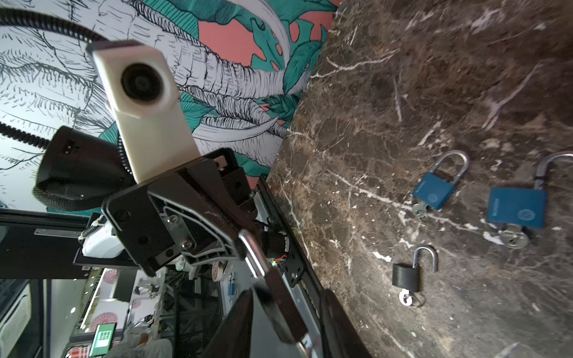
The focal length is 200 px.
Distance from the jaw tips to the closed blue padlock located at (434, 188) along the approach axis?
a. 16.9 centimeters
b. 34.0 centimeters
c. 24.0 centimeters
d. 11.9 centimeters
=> a
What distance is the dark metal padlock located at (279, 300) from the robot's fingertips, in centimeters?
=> 0.7 centimeters
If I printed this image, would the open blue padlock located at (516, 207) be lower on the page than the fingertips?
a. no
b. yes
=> a
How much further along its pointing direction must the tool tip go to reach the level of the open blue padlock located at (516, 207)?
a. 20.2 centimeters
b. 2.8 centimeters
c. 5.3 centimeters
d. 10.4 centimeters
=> d
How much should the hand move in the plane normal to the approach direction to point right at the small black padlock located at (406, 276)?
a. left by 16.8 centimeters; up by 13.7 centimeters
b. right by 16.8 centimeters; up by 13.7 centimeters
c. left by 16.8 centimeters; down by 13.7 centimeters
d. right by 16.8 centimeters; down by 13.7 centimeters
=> d
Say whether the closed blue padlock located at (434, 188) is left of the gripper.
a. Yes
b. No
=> b
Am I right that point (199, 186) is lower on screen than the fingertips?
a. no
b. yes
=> a
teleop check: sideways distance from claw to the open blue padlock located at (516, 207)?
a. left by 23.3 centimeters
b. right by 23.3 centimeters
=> b
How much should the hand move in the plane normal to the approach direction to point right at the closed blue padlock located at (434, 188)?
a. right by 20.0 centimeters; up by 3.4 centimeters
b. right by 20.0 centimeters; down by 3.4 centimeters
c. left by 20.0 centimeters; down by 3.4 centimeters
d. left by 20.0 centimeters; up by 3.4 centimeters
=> b
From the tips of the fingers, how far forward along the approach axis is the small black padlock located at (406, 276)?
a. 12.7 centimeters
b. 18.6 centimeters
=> a
